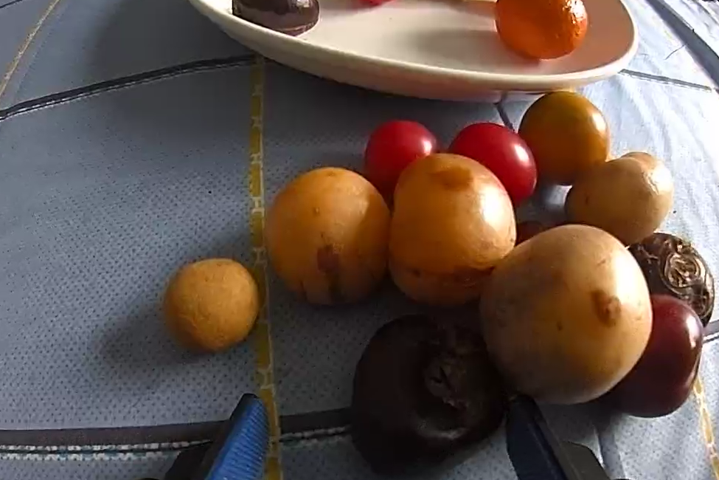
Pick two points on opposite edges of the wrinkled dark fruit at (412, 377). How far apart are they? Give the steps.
True size ≈ 4.0 cm
Edges: (386, 323), (450, 457)
Apparent size = √((450 - 386)² + (457 - 323)²) = 148 px
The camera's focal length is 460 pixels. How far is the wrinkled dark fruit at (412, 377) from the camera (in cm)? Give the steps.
Distance = focal length × true size / apparent size = 460 × 4.0 / 148 = 12.4 cm
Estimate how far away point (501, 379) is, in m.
0.12
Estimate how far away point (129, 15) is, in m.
0.20
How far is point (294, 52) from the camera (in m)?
0.14
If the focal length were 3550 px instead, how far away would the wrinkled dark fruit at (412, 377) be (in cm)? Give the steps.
Distance = focal length × true size / apparent size = 3550 × 4.0 / 148 = 95.9 cm
